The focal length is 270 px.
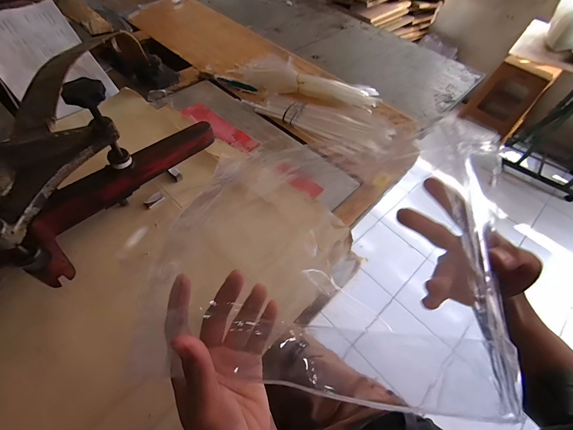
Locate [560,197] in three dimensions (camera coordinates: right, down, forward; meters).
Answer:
(2.018, -0.130, 2.023)

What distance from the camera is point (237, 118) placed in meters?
0.524

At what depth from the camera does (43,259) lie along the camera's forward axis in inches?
9.91

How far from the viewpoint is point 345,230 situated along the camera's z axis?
39.9 cm

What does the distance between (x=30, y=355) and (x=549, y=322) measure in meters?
2.180

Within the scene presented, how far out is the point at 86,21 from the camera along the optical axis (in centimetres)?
56.6

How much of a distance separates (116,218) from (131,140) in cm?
14.5

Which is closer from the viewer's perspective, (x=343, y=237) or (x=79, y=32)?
(x=343, y=237)

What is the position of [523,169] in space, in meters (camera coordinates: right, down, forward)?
(1.844, -0.351, 2.135)

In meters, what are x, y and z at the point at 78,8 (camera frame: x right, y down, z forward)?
(-0.422, -0.419, 0.558)

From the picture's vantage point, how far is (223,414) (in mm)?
186

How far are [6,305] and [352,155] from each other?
50.2 cm

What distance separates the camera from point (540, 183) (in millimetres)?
2065

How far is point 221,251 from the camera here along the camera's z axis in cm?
37.8

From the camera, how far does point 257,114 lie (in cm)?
53.2

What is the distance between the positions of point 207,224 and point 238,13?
1171 mm

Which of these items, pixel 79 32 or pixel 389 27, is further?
pixel 389 27

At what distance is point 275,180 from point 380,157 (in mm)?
199

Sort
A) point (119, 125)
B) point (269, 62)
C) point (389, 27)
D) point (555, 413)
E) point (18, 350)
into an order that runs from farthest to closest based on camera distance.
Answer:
point (389, 27) > point (269, 62) > point (119, 125) > point (555, 413) > point (18, 350)

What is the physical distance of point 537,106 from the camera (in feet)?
6.829

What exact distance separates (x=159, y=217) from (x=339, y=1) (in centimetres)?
205.7

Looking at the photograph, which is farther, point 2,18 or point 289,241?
point 2,18

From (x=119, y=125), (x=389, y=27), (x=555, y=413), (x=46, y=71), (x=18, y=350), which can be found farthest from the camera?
(x=389, y=27)
